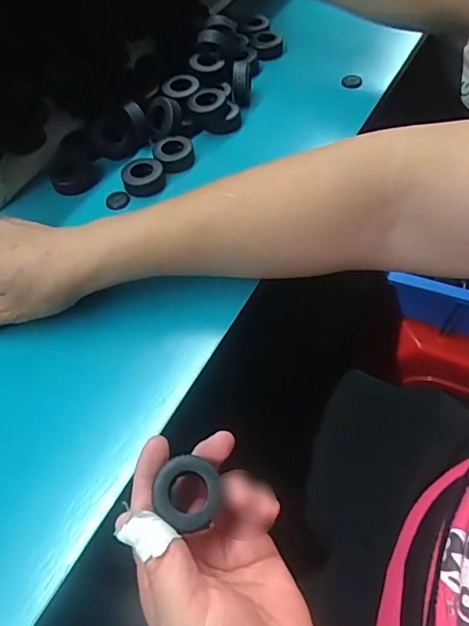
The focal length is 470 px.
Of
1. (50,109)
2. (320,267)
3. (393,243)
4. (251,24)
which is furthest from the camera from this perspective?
(251,24)

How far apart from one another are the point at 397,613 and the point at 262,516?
151mm

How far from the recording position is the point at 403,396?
0.508 meters

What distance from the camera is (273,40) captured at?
58.3 centimetres

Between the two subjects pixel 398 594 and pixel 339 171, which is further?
pixel 398 594

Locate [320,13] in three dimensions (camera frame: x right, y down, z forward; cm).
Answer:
(9.9, -34.5, 53.6)

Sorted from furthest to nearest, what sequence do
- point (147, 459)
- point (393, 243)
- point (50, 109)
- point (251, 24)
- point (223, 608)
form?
1. point (251, 24)
2. point (50, 109)
3. point (393, 243)
4. point (147, 459)
5. point (223, 608)

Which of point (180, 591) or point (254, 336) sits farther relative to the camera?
point (254, 336)

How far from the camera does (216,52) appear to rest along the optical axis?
0.529 m

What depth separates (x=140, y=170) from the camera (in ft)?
1.452

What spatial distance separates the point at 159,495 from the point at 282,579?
80 mm

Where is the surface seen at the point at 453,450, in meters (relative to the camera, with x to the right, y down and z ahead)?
(0.226, 0.142, 0.481)

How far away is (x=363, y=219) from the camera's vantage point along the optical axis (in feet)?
0.916

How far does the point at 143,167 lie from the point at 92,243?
15.9 cm

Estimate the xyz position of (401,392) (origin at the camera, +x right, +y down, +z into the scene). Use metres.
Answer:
(0.183, 0.087, 0.511)

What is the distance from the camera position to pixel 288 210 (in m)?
0.291

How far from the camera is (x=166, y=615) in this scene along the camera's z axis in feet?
0.683

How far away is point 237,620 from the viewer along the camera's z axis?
0.207 m

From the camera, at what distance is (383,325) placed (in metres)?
0.647

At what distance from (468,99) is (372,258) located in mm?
579

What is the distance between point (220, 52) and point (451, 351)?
473 mm

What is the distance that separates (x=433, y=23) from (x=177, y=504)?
1.779 ft
